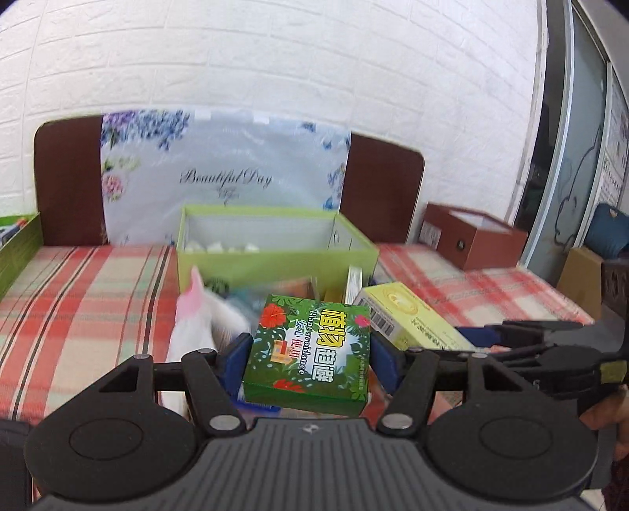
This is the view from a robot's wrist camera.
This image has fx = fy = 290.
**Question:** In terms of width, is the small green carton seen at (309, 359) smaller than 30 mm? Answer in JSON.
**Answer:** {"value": false}

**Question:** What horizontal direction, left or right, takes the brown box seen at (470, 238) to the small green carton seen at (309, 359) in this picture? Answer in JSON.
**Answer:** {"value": "left"}

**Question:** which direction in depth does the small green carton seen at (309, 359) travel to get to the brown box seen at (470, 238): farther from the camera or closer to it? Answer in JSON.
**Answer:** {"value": "farther"}

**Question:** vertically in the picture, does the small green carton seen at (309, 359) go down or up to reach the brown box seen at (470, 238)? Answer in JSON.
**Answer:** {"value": "up"}

